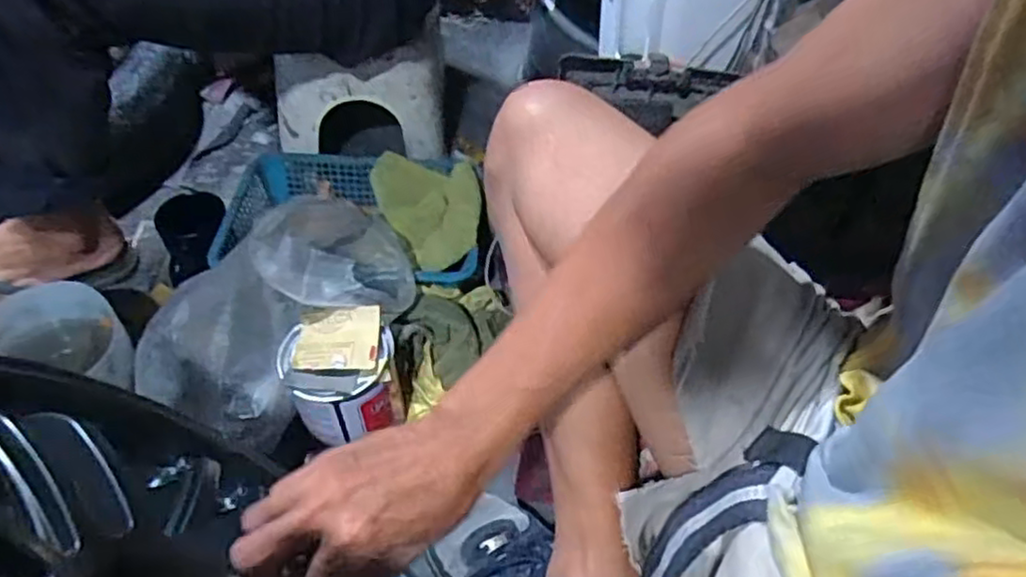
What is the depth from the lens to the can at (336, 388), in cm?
67.9
